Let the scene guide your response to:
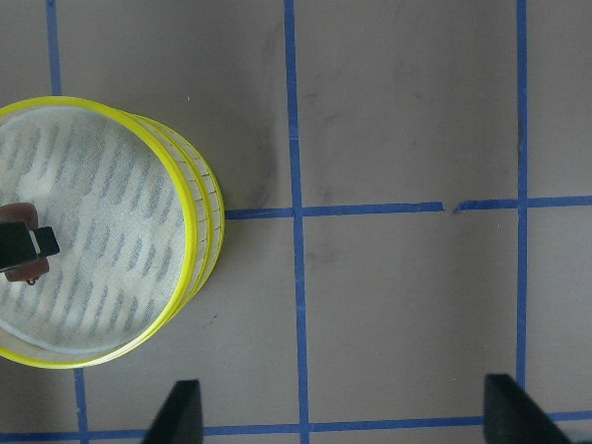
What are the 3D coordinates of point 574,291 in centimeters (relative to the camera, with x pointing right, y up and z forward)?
(30.1, -7.5, 49.4)

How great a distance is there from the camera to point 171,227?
0.409 meters

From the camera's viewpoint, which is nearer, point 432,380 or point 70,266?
point 70,266

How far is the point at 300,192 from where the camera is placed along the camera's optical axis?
0.489m

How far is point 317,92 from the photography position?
1.564 ft

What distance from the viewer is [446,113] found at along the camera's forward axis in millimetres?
476

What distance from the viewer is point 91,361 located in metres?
0.396

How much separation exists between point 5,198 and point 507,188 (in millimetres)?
483

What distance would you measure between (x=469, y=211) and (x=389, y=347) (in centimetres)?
17.0

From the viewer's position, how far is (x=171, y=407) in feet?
0.418

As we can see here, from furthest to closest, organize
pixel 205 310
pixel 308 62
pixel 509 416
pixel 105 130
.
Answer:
1. pixel 205 310
2. pixel 308 62
3. pixel 105 130
4. pixel 509 416

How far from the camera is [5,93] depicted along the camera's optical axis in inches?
19.09

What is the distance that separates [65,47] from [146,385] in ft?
1.210

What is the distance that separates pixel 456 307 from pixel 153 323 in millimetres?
313

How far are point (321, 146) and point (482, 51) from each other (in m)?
0.192

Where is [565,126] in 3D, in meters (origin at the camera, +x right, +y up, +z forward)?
(0.282, 0.100, 0.474)

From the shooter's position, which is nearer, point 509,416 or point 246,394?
point 509,416

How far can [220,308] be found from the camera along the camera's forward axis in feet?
1.659

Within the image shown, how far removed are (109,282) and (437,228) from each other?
1.074ft

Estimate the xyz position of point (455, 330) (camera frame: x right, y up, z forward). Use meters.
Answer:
(0.173, -0.118, 0.502)

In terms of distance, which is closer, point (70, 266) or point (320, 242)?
point (70, 266)

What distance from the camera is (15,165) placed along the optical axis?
405 millimetres

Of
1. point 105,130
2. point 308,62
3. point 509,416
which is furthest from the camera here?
point 308,62
